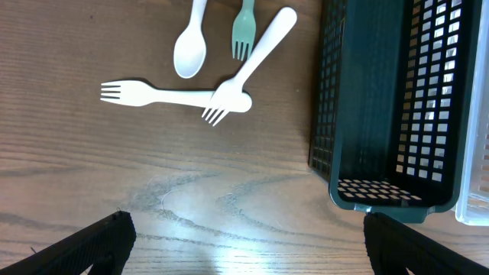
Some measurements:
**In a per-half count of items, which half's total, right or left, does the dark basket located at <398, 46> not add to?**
Left

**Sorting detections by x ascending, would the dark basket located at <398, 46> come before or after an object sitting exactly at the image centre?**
After

